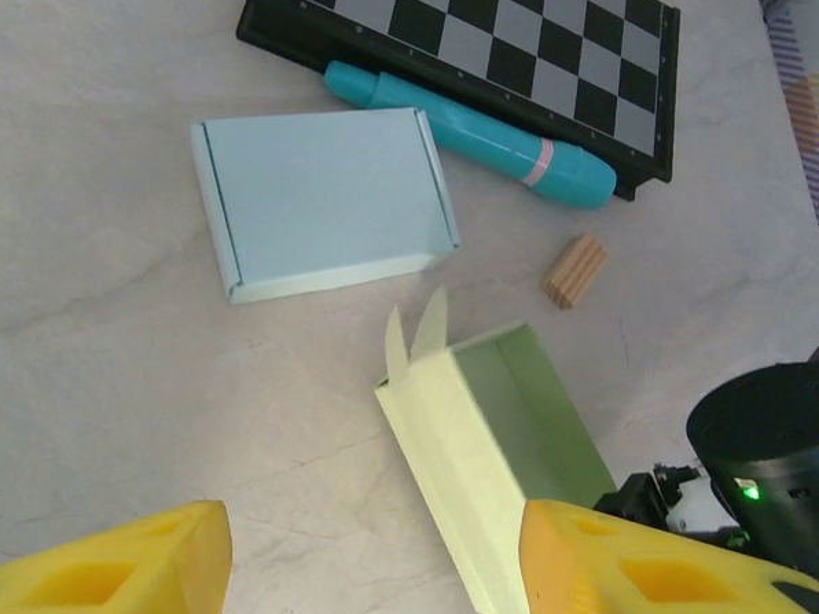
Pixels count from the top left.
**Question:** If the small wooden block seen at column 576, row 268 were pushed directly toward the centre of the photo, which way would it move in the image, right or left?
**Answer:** left

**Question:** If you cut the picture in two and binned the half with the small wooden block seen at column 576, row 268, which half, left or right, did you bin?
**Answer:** right

